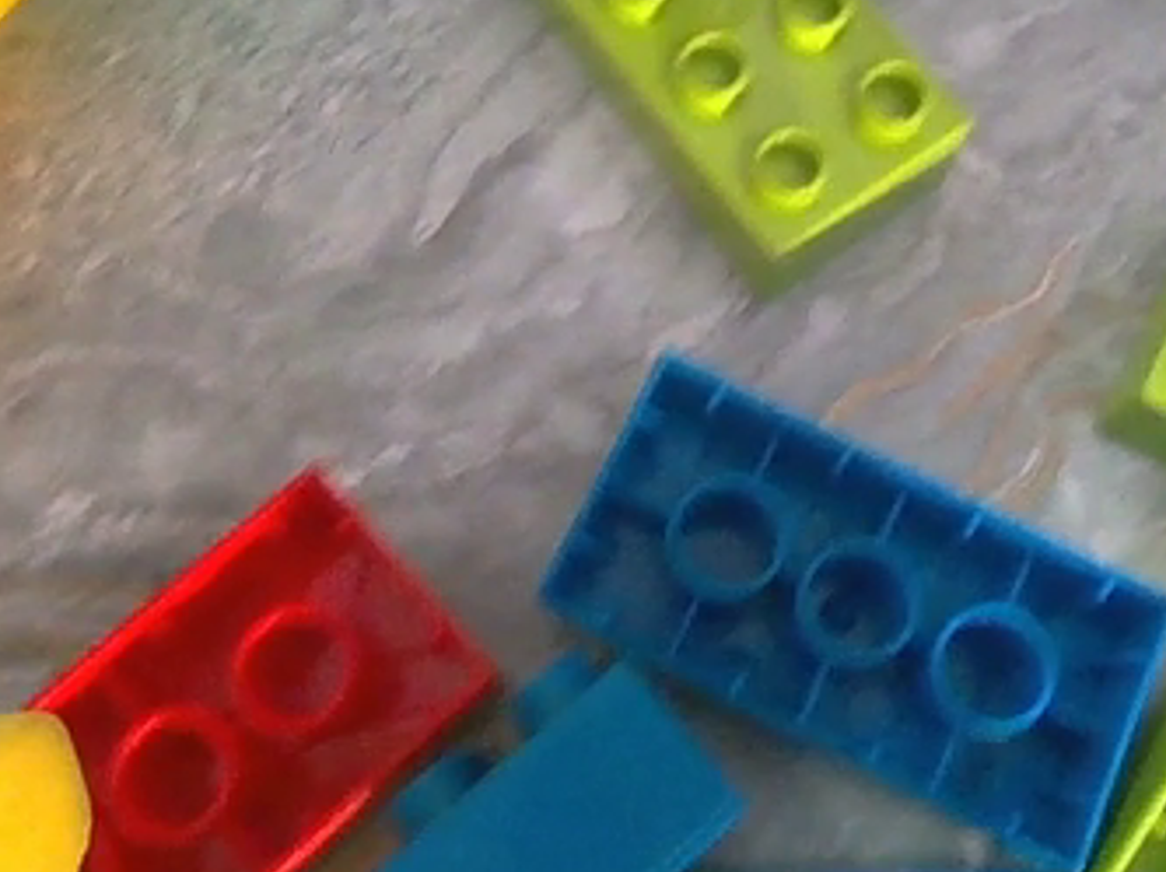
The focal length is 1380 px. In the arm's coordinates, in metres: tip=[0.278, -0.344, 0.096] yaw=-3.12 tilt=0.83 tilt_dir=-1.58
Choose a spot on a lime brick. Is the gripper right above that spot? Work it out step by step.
Lime brick: at (730, 29)
Where the gripper would land: (692, 795)
Offset right in the image ~ 0.006 m
Offset up in the image ~ 0.092 m
Image right, in the arm's axes = (cos(yaw), sin(yaw)) = (cos(-3.12), sin(-3.12)) = (-1.000, -0.022)
Image up, in the arm's axes = (-sin(yaw), cos(yaw)) = (0.022, -1.000)
Move = offset right * image right + offset up * image up = 0.006 * (-1.000, -0.022) + 0.092 * (0.022, -1.000) = (-0.004, -0.092) m
New position = tip + move = (0.278, -0.344) + (-0.004, -0.092) = (0.274, -0.436) m
Distance to move = sqrt((-0.004)**2 + (-0.092)**2) = 0.092 m
Lined up (within 0.02 m)? 0.092 >= 0.02, so no
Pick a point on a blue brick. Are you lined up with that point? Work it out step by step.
Blue brick: at (859, 600)
Where the gripper would land: (692, 795)
Offset right in the image ~ 0.019 m
Offset up in the image ~ 0.021 m
Image right, in the arm's axes = (cos(yaw), sin(yaw)) = (cos(-3.12), sin(-3.12)) = (-1.000, -0.022)
Image up, in the arm's axes = (-sin(yaw), cos(yaw)) = (0.022, -1.000)
Move = offset right * image right + offset up * image up = 0.019 * (-1.000, -0.022) + 0.021 * (0.022, -1.000) = (-0.019, -0.021) m
New position = tip + move = (0.278, -0.344) + (-0.019, -0.021) = (0.259, -0.365) m
Distance to move = sqrt((-0.019)**2 + (-0.021)**2) = 0.028 m
Lined up (within 0.02 m)? 0.028 >= 0.02, so no
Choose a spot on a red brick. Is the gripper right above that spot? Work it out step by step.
Red brick: at (246, 705)
Where the gripper would land: (692, 795)
Offset right in the image ~ -0.047 m
Offset up in the image ~ 0.009 m
Image right, in the arm's axes = (cos(yaw), sin(yaw)) = (cos(-3.12), sin(-3.12)) = (-1.000, -0.022)
Image up, in the arm's axes = (-sin(yaw), cos(yaw)) = (0.022, -1.000)
Move = offset right * image right + offset up * image up = -0.047 * (-1.000, -0.022) + 0.009 * (0.022, -1.000) = (0.047, -0.008) m
New position = tip + move = (0.278, -0.344) + (0.047, -0.008) = (0.325, -0.352) m
Distance to move = sqrt(0.047**2 + (-0.008)**2) = 0.048 m
Lined up (within 0.02 m)? 0.048 >= 0.02, so no
